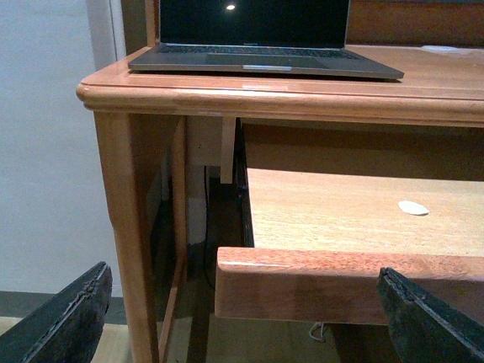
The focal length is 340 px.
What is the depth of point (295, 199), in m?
0.299
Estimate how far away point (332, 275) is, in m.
0.196
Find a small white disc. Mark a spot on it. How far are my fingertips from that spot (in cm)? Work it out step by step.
Where the fingertips would meet: at (243, 277), depth ≈ 10.2 cm
Small white disc: at (414, 208), depth ≈ 29.3 cm
Ahead = object depth - fingertip depth = 29.3 - 10.2 = 19.1 cm
Right of the fingertips ≈ 16.7 cm
Down from the fingertips ≈ -2.0 cm
Straight-line distance = √(ahead² + right² + down²) = √(19.1² + 16.7² + (-2.0)²) = 25.4 cm
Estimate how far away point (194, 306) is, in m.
1.062
